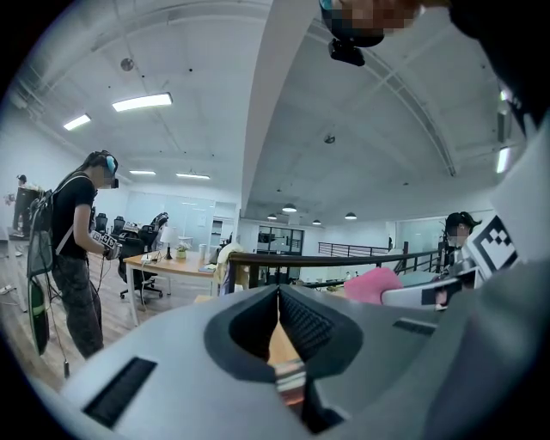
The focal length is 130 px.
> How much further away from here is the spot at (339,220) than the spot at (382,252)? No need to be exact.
Approximately 1.6 m.
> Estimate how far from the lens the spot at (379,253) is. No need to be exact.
Approximately 4.3 m.
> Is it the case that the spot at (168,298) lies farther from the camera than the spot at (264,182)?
No.
